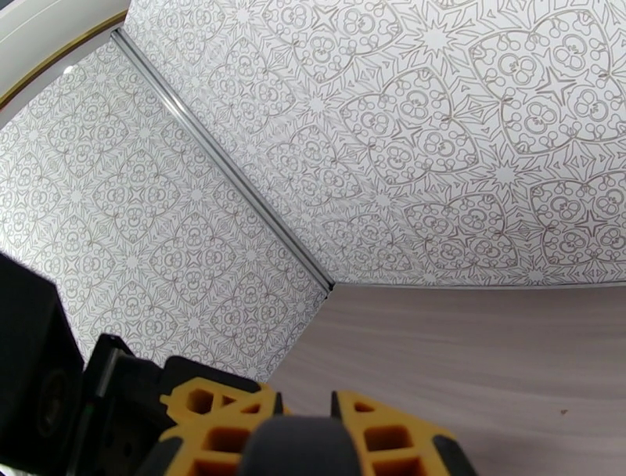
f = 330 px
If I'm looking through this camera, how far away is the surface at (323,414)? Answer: 73 millimeters
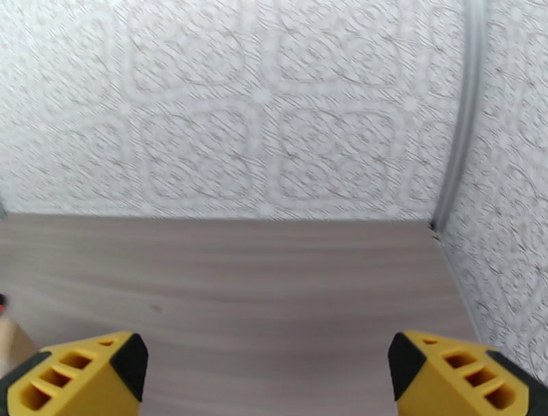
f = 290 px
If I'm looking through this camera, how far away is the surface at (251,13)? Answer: 352 millimeters
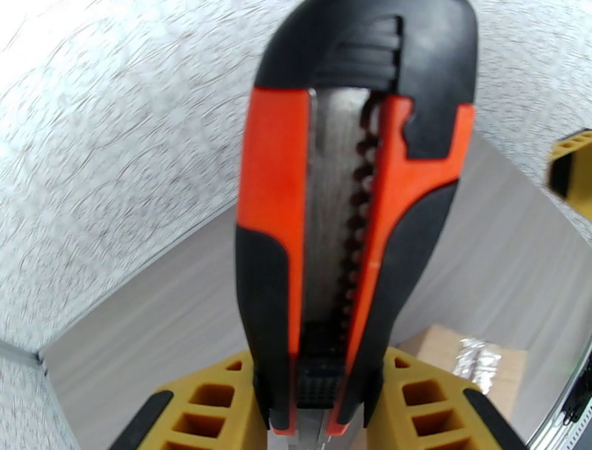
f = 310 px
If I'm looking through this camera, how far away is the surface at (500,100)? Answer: 591 millimeters
